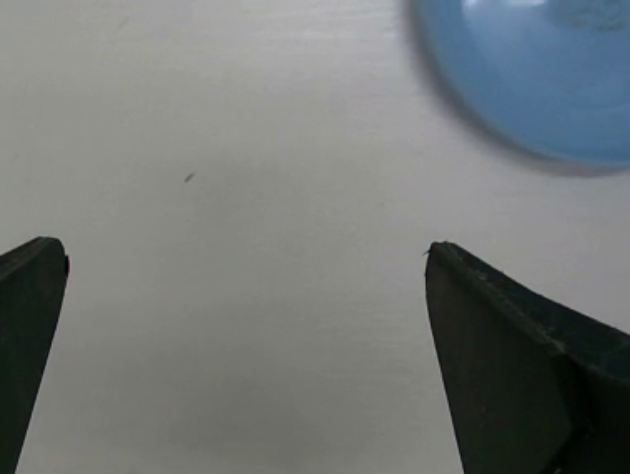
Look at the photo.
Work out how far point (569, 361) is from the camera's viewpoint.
That's 85mm.
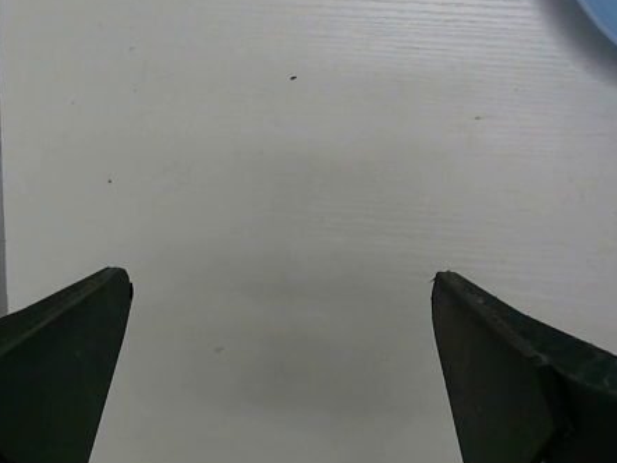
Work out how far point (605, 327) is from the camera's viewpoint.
That's 328mm.
